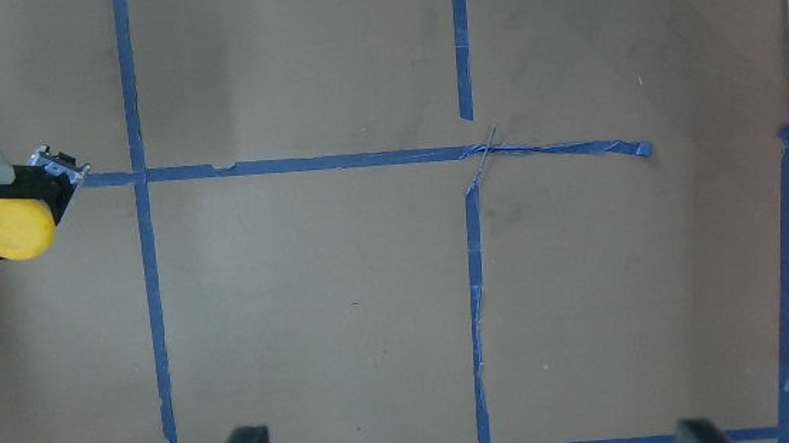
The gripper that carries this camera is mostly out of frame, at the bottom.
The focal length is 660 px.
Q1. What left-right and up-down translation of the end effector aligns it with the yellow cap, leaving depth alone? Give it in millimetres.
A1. 226 mm to the left; 22 mm up

